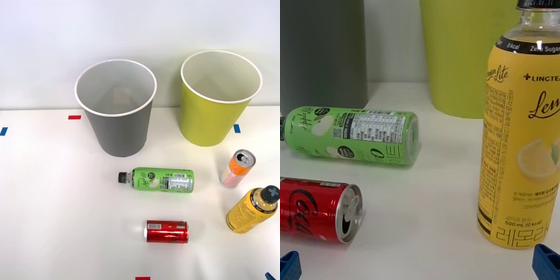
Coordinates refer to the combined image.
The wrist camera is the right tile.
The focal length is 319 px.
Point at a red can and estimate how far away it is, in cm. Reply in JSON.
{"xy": [299, 208], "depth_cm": 26.8}
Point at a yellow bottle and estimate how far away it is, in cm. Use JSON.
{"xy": [529, 140], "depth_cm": 21.4}
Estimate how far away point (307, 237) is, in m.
0.285
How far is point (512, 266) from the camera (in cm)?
26.0
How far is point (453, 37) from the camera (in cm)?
44.0
